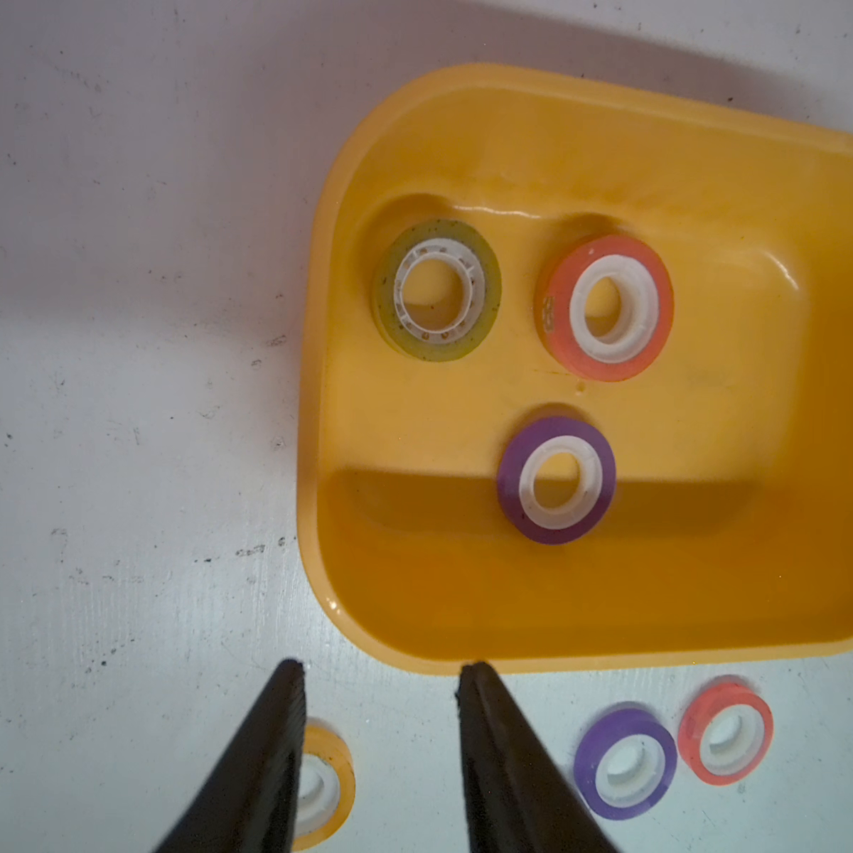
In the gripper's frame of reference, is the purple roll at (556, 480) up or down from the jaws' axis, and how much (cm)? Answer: 3.2 down
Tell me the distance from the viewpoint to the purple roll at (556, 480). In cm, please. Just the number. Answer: 21.5
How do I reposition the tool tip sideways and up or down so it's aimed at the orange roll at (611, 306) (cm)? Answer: 10.0 right / 3.7 up
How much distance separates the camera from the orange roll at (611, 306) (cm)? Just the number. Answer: 20.5
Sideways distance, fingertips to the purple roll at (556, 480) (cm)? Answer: 8.1 right
